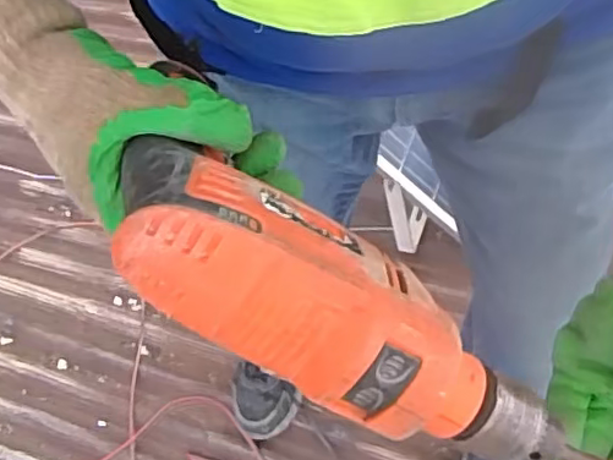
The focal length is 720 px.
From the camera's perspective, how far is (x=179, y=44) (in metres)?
0.472

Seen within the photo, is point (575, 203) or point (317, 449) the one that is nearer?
point (575, 203)

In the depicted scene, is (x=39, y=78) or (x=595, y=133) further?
(x=595, y=133)

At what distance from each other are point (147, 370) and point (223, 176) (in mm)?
1067

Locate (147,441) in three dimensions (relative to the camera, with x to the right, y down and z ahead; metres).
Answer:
(-0.280, 0.371, 1.228)

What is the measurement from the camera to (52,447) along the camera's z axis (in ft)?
4.133

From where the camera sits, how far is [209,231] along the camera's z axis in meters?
0.286

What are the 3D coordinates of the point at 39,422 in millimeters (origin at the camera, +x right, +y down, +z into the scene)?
(-495, 358, 1290)

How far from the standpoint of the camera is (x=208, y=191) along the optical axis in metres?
0.303

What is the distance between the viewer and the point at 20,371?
4.453 ft

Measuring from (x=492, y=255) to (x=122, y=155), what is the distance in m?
0.353

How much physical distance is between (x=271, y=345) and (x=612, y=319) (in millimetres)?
182

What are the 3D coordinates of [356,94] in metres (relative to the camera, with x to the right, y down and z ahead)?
(0.035, -0.096, 0.519)

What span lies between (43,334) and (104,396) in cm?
21.0

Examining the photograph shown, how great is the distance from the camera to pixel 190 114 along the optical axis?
0.339 meters

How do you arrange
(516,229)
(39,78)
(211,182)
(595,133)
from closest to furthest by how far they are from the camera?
1. (211,182)
2. (39,78)
3. (595,133)
4. (516,229)

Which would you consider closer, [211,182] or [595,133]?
[211,182]

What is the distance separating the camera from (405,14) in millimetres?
327

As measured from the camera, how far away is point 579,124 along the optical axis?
500 millimetres

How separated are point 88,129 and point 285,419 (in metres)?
0.895

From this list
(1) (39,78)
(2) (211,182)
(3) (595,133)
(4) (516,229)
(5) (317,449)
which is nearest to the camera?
(2) (211,182)

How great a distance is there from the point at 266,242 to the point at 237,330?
41 millimetres

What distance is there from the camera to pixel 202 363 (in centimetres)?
129.1
